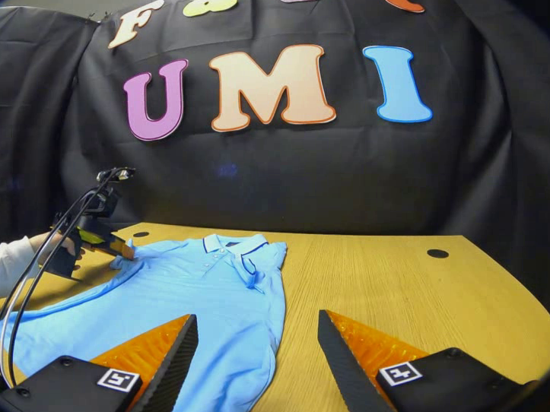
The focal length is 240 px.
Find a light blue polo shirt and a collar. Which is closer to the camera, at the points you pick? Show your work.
Light blue polo shirt: pixel (210, 277), depth ≈ 45.1 cm
Collar: pixel (250, 243), depth ≈ 62.2 cm
Comparison: 45.1 < 62.2
Closer: light blue polo shirt
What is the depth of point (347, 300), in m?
0.343
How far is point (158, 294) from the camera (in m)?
0.382
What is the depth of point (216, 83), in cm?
66.1
